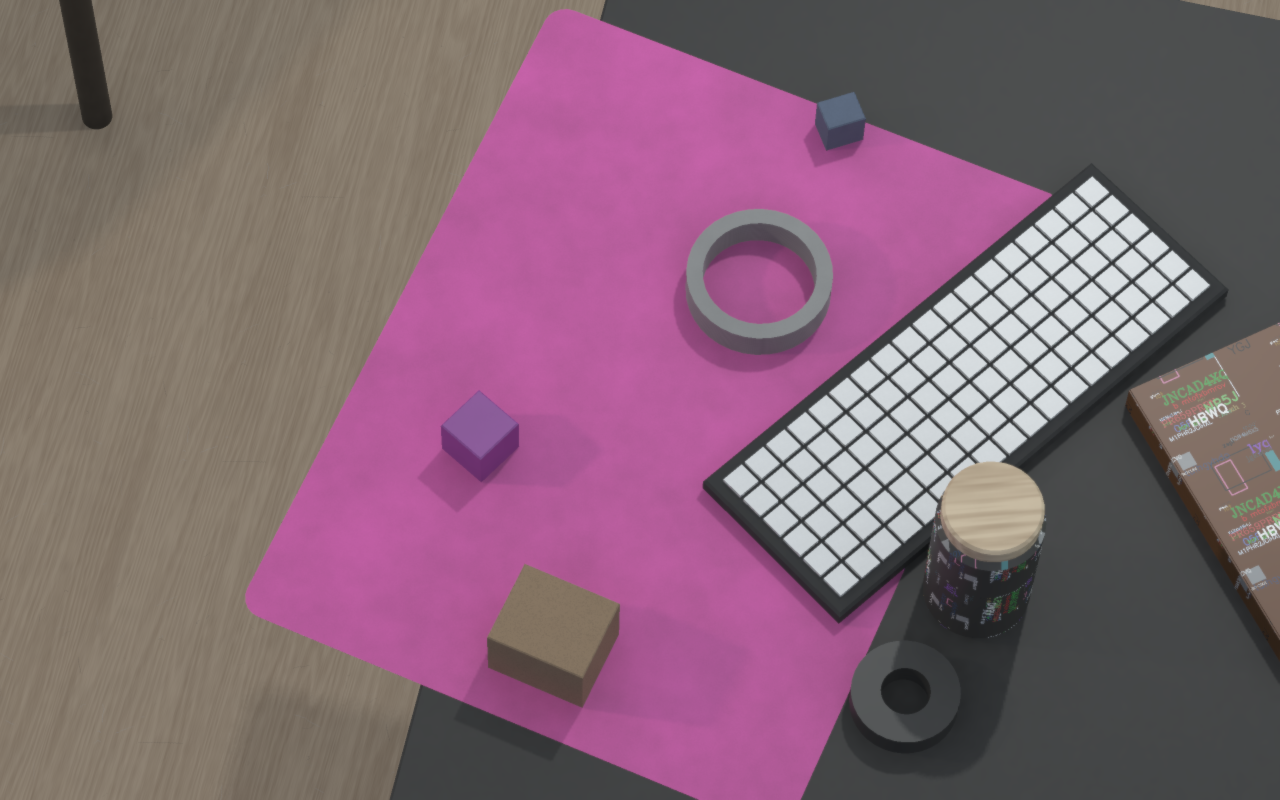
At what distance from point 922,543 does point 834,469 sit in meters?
0.076

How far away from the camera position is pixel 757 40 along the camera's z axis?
3047 millimetres

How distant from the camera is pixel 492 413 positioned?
287.6cm

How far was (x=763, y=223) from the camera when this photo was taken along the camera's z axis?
2955 mm

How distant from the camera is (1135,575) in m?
2.871

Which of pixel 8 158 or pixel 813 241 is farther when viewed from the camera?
pixel 8 158

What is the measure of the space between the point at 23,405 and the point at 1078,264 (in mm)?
1276

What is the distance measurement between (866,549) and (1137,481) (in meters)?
0.190

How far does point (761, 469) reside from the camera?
113.46 inches

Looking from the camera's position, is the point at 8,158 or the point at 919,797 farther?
the point at 8,158

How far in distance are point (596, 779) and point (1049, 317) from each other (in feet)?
1.448

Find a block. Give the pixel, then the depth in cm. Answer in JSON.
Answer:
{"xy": [840, 121], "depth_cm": 298.4}

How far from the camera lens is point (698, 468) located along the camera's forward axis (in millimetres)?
2900

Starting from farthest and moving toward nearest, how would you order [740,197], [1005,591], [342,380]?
[342,380]
[740,197]
[1005,591]

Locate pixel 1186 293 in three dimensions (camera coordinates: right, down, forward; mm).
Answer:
(364, -71, 2945)

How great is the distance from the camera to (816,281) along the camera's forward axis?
2936 mm

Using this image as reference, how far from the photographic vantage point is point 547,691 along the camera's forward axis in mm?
2825

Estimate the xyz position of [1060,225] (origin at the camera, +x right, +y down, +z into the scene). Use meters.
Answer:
(0.282, -0.117, 2.966)
